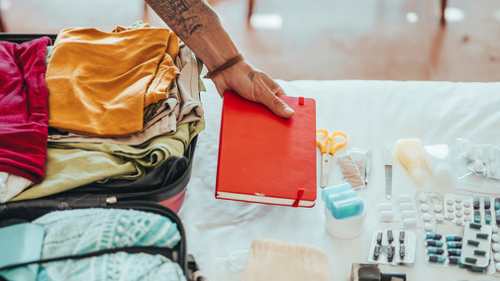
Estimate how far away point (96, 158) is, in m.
1.09
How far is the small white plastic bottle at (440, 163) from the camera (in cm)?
118.4
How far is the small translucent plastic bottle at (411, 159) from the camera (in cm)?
120.1
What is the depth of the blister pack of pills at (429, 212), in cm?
112.6
